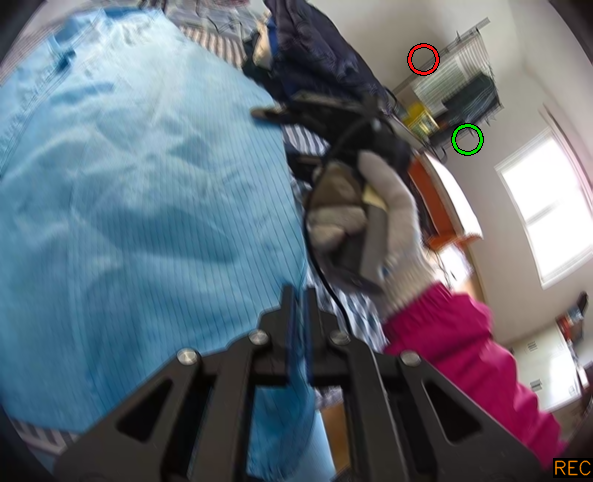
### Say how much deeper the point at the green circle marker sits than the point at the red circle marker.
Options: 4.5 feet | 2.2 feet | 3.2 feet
2.2 feet

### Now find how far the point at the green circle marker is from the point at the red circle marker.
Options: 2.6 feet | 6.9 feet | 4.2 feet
4.2 feet

